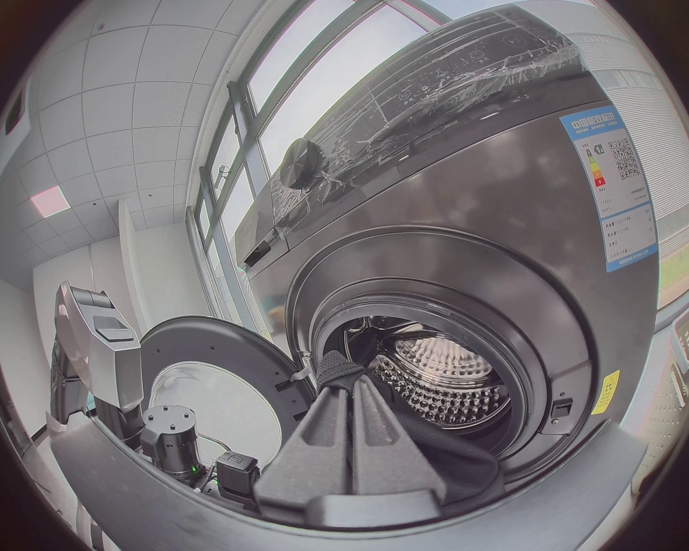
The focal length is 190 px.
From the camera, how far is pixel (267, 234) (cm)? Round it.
27cm
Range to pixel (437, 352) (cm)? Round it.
47cm
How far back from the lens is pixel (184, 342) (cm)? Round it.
27cm
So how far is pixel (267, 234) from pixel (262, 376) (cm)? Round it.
25cm
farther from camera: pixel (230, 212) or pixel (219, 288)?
pixel (219, 288)
